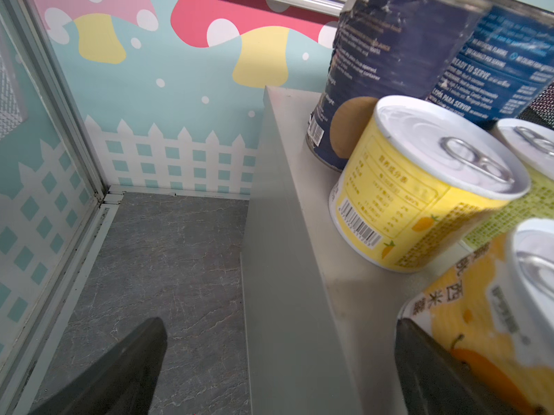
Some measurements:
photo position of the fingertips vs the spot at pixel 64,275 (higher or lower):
Lower.
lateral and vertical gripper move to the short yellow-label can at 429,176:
6.3 centimeters right, 5.3 centimeters up.
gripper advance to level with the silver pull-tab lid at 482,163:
4.4 centimeters.
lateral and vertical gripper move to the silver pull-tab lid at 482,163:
9.9 centimeters right, 5.3 centimeters up.
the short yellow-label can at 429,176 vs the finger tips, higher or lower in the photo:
Higher.
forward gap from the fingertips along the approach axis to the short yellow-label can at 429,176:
2.6 centimeters.
